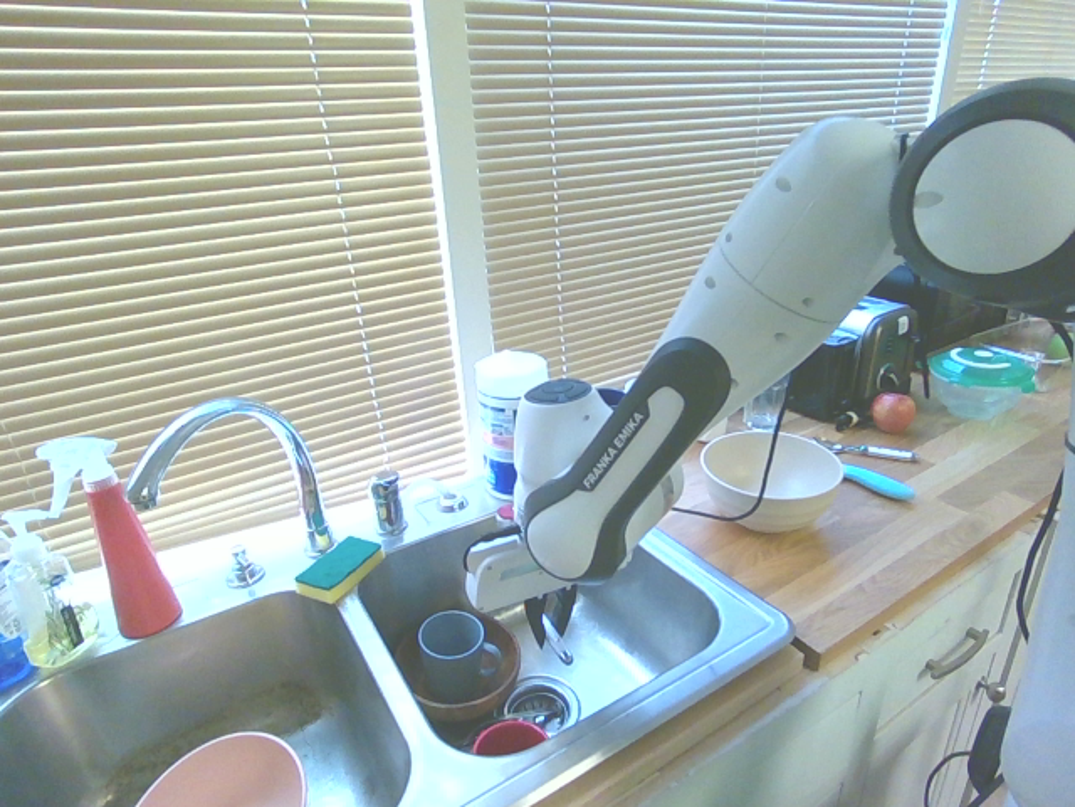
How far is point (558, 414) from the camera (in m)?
0.644
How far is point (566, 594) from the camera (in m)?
0.794
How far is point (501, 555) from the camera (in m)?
0.717
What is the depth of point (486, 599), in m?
0.732
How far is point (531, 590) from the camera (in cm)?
75.6
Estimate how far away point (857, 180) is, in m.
0.405
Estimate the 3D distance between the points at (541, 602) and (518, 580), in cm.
6.1
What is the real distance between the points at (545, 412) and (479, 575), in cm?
20.0
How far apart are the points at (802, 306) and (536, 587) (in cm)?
44.9
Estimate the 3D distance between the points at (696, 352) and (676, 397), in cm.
3.6
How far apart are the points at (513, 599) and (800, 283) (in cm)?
47.4
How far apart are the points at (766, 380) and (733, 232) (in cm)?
11.1
